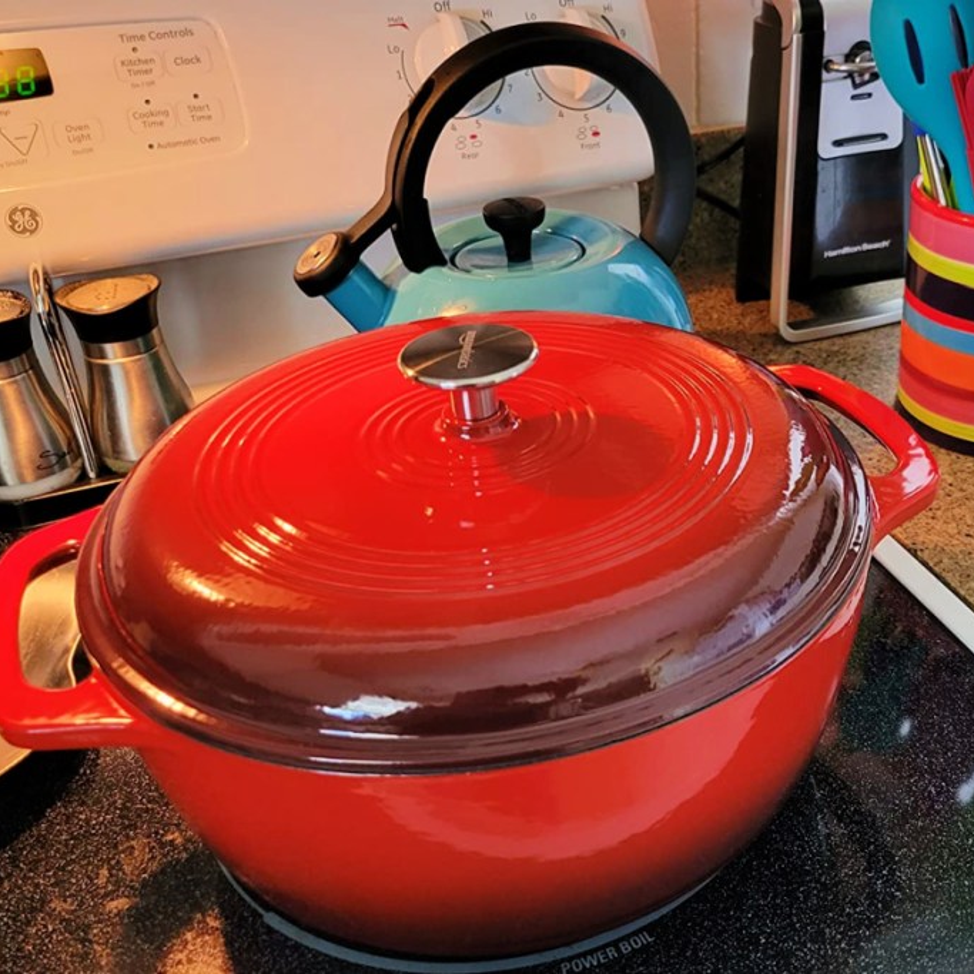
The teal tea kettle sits 87.1 cm from the camera.
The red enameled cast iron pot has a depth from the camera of 60.0 cm.
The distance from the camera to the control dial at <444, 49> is 99.9 cm.
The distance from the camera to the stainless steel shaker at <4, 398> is 90.6 cm.
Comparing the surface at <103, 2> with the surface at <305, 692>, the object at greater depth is the surface at <103, 2>.
